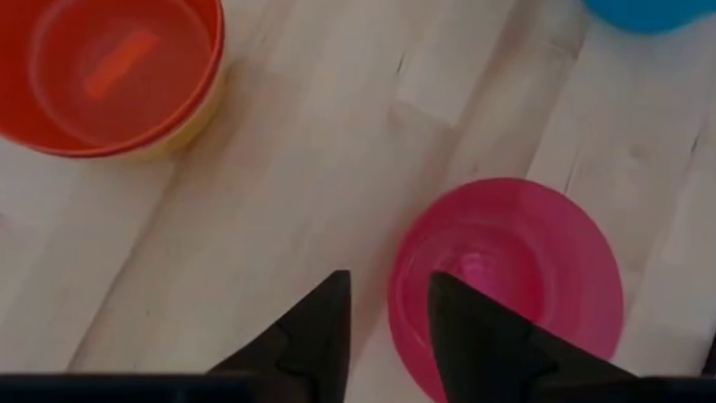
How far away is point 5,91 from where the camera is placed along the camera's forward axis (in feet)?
0.64

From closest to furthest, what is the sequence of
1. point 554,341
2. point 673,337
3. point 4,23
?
point 554,341
point 4,23
point 673,337

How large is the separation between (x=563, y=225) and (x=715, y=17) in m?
0.20

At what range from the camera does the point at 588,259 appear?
8.86 inches

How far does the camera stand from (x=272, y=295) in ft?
0.78

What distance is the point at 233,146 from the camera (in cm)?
24.4

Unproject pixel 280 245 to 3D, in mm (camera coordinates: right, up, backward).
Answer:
(-44, -25, -241)

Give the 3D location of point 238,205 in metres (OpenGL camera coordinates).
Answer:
(-0.067, -0.002, -0.241)

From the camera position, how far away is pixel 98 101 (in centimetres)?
22.5

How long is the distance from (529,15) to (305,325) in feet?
0.90

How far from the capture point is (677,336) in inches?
10.34

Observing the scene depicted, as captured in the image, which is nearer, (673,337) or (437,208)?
(437,208)

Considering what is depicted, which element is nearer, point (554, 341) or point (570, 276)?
point (554, 341)

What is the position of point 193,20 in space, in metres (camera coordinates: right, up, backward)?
(-0.088, 0.097, -0.231)

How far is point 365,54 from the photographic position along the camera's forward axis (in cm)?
26.1

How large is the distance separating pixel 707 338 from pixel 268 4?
0.34 m

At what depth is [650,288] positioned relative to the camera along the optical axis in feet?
0.87

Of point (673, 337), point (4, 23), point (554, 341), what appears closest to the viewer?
point (554, 341)

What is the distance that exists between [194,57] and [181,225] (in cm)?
9.1

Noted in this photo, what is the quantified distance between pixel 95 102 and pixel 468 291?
0.22 metres

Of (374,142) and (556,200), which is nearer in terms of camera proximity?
(556,200)

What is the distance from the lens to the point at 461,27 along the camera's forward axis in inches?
10.64

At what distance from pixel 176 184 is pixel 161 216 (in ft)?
0.06
